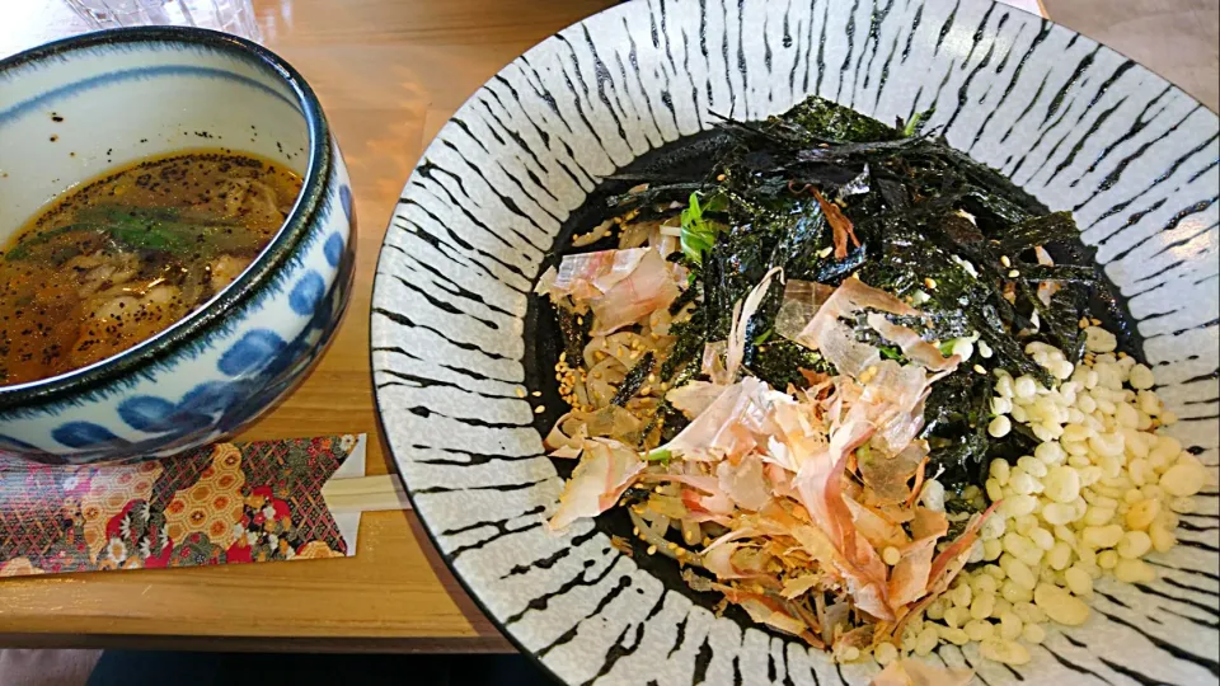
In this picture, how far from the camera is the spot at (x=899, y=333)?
Roughly 311 mm.

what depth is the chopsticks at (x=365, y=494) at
Roughly 313 mm.

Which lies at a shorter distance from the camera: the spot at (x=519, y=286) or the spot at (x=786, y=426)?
The spot at (x=786, y=426).

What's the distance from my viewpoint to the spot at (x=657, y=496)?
Roughly 312 mm.

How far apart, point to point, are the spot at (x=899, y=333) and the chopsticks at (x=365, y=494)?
Roughly 179 mm.

